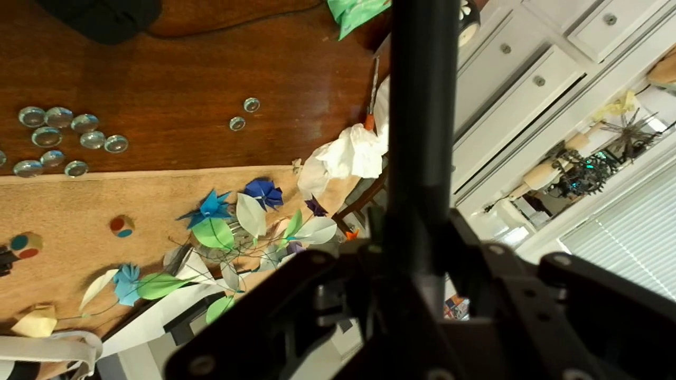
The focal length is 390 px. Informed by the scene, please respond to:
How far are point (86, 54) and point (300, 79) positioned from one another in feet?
0.735

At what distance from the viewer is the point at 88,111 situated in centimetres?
33.4

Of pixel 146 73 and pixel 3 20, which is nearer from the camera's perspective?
pixel 3 20

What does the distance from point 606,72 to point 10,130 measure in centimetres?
156.4

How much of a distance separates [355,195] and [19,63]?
5.227 feet

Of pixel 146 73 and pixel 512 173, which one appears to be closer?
pixel 146 73

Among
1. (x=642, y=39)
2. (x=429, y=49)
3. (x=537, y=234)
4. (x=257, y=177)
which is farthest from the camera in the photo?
(x=537, y=234)

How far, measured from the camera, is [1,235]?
0.377 m

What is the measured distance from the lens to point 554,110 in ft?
4.648

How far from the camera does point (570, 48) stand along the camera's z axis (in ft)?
4.364

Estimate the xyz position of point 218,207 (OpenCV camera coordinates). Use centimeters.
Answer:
(-17.2, 2.2, 54.6)

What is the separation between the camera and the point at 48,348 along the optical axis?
485mm

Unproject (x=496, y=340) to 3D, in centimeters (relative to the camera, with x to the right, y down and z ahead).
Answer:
(3.6, 3.5, 9.0)

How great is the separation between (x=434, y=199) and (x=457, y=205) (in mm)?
1594

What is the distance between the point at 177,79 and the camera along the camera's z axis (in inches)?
14.21

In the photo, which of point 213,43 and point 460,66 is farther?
point 460,66

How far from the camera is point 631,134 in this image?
1517mm

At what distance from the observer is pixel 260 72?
16.36 inches

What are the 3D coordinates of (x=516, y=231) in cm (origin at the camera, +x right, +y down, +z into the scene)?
(85.5, 19.8, 189.4)

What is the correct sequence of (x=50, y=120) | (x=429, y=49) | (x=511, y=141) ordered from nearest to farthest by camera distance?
(x=429, y=49)
(x=50, y=120)
(x=511, y=141)

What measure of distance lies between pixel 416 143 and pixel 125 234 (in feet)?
1.451

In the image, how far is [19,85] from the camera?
0.933ft

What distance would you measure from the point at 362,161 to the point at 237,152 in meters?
0.206
